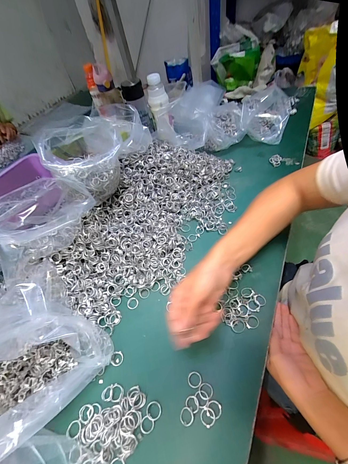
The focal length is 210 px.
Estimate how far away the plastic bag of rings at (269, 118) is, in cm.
66.0
